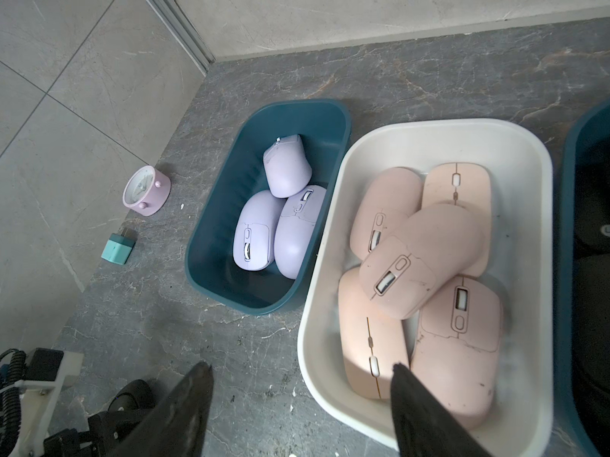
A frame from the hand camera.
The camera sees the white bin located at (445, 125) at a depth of 9 in.
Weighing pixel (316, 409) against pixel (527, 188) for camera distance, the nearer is pixel (527, 188).
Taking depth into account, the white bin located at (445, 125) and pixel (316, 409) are 11 in apart.
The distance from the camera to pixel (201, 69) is 25 in.
